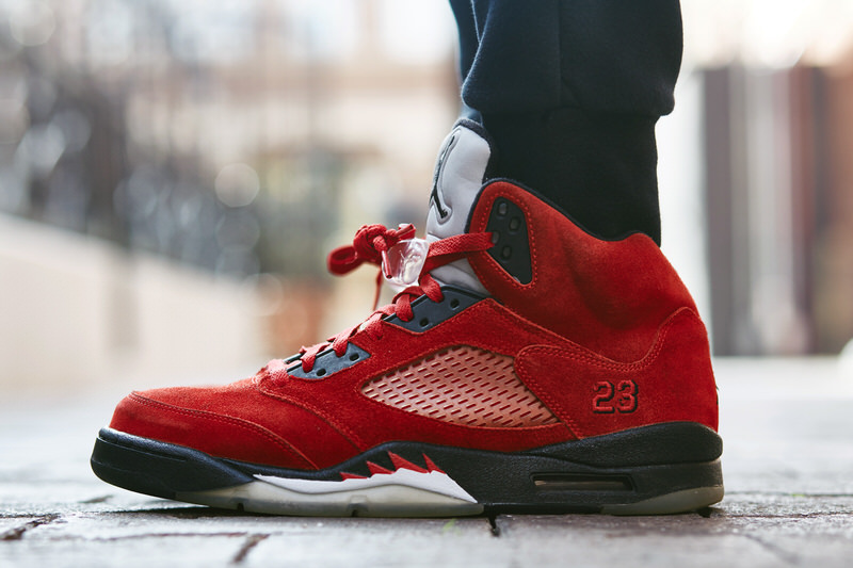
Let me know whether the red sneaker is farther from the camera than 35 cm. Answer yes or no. yes
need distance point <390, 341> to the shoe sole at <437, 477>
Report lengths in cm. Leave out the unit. 7.0
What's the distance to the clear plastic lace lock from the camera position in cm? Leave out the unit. 63.6
